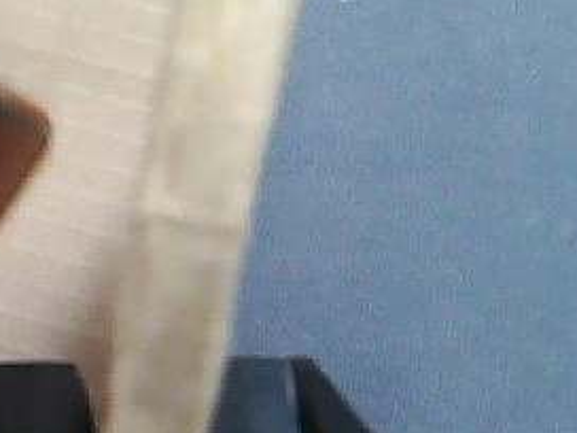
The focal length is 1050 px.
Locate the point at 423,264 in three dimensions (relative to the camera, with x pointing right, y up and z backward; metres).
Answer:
(0.070, -0.025, -0.571)

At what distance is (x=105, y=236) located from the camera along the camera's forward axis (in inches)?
9.42

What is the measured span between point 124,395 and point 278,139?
1.648 feet

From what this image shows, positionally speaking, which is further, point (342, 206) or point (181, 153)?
point (342, 206)

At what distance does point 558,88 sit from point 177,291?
0.597 meters

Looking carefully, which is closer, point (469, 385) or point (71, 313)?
point (71, 313)

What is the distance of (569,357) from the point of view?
21.87 inches

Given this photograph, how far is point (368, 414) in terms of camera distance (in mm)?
522

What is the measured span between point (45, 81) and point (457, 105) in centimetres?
41.6

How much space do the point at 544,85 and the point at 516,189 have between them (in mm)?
79

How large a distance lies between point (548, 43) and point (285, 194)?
20.2 cm

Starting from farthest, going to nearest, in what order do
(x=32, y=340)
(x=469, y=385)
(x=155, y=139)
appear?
(x=469, y=385), (x=32, y=340), (x=155, y=139)

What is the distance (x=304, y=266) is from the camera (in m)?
0.560

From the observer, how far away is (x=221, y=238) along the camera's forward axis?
78 millimetres

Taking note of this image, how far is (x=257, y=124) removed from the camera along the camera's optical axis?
77 millimetres

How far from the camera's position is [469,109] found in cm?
63.0

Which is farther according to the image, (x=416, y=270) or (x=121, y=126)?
(x=416, y=270)

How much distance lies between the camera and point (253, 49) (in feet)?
0.251

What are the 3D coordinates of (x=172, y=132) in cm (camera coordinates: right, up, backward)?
(-0.8, 0.6, -7.7)

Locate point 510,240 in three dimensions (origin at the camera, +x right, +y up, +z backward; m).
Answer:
(0.116, -0.012, -0.587)

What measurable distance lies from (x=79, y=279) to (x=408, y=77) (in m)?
0.428

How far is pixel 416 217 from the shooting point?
1.923 feet

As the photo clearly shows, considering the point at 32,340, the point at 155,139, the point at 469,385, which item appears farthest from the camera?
the point at 469,385
